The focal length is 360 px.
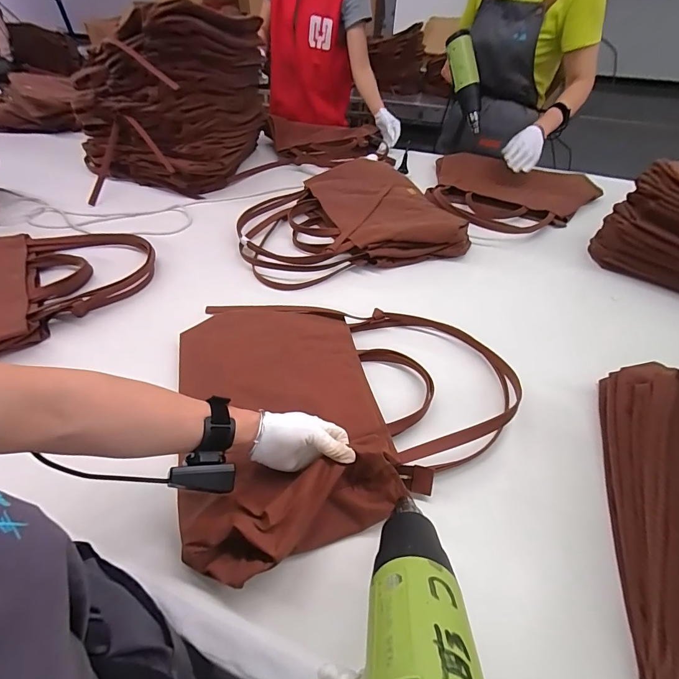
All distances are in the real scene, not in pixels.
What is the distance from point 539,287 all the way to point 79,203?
1.14 m

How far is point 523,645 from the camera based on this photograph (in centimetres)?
39.4

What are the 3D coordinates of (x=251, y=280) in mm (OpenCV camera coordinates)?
(-189, -127, 767)

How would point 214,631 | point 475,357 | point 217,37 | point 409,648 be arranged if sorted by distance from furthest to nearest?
1. point 217,37
2. point 475,357
3. point 214,631
4. point 409,648

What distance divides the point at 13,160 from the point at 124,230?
26.54 inches

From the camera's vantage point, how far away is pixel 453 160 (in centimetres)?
114.6

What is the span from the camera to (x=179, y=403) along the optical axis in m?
0.38

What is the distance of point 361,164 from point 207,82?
43.7 centimetres

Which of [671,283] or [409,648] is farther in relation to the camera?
[671,283]

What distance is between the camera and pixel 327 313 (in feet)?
2.18

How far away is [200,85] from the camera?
87.6 cm

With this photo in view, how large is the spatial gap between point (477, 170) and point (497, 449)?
90.3cm

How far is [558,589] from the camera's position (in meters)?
0.44

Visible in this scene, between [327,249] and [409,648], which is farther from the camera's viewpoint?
[327,249]

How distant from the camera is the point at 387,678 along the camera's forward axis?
19.4cm

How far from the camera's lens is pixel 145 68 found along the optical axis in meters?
0.82

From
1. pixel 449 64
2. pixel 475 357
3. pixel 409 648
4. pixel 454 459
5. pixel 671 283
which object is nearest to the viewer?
pixel 409 648

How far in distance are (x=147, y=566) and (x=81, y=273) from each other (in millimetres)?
599

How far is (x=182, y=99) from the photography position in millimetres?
868

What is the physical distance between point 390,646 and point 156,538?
13.40 inches

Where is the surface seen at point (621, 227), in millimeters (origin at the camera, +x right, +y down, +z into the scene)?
(573, -228, 752)

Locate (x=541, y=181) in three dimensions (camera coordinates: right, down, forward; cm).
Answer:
(57.1, -44.7, 104.3)

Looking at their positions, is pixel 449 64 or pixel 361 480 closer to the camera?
pixel 361 480
